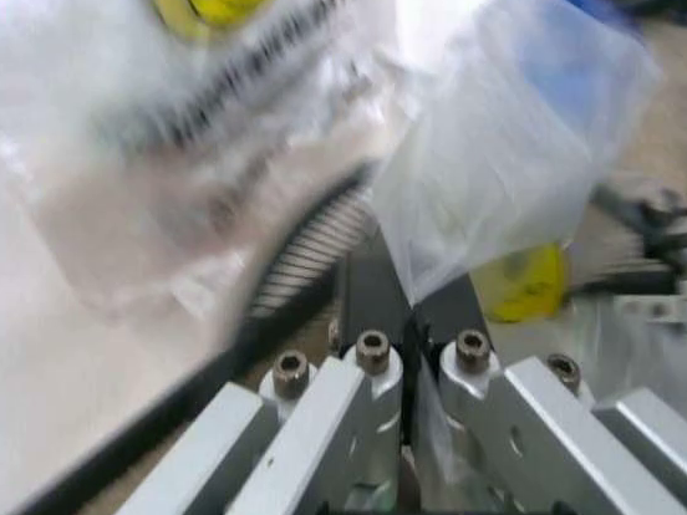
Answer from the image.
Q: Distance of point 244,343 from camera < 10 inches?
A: No
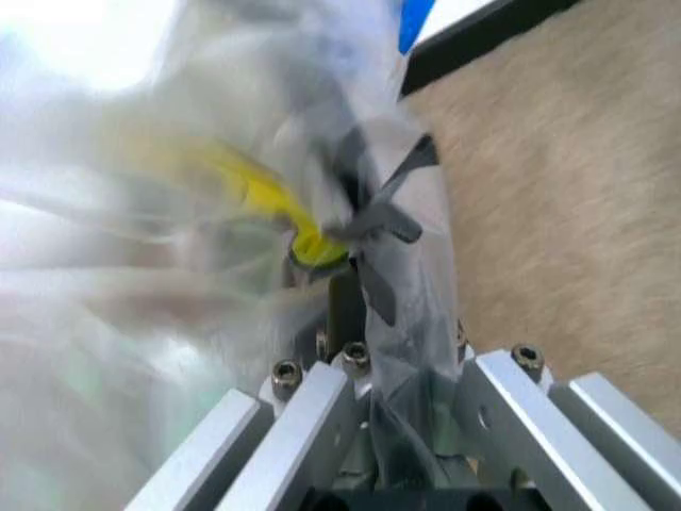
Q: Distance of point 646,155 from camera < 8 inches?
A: No
